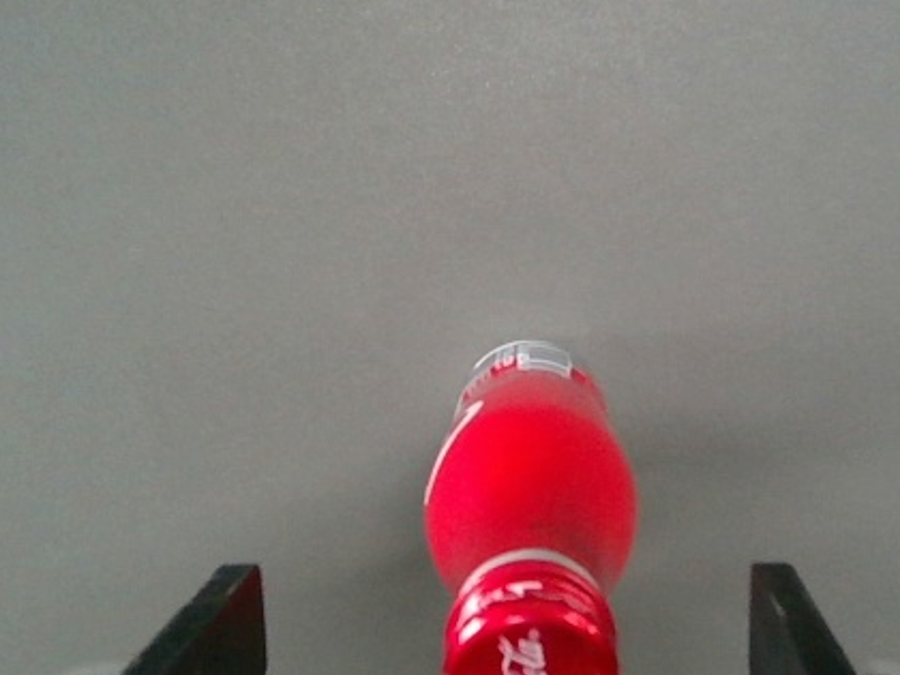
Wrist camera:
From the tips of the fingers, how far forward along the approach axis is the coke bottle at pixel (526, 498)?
Close to 0.010 m.
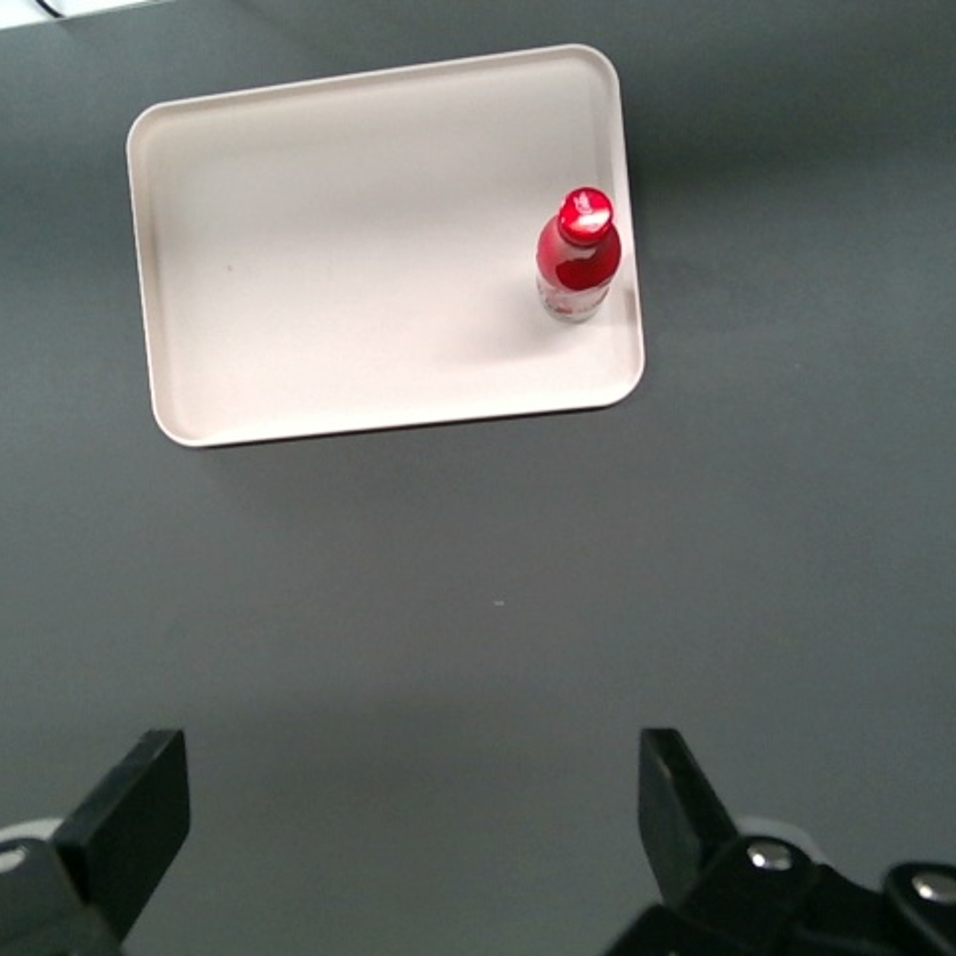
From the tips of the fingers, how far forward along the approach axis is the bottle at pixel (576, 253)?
Close to 0.297 m.
